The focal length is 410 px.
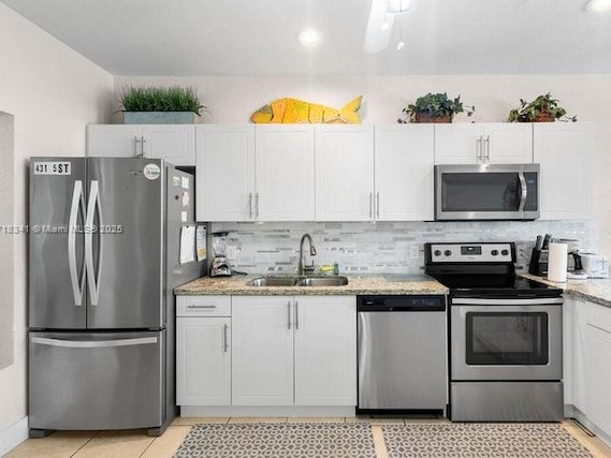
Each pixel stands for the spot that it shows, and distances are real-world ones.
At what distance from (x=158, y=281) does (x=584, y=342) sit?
269 centimetres

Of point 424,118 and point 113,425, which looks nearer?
point 113,425

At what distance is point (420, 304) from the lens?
2.70 metres

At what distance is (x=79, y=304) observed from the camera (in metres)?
2.55

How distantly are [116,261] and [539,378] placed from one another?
111 inches

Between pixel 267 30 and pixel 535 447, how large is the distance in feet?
10.1

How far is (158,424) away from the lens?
2.58 metres

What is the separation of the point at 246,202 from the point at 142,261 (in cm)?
90

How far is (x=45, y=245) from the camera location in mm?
2560

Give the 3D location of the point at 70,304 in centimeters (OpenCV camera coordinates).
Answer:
(-144, 46, 256)

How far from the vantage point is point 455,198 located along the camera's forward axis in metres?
3.03

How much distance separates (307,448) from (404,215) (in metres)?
1.73

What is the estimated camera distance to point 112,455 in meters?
2.40

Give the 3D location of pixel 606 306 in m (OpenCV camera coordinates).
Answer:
(1.72, 0.44, 2.28)

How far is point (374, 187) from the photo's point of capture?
3.10 m

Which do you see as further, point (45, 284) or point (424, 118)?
point (424, 118)

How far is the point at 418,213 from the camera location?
10.2ft

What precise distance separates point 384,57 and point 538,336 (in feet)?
7.43

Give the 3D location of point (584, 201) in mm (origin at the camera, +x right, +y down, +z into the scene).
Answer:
(2113, -212, 3021)

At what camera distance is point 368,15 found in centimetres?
248
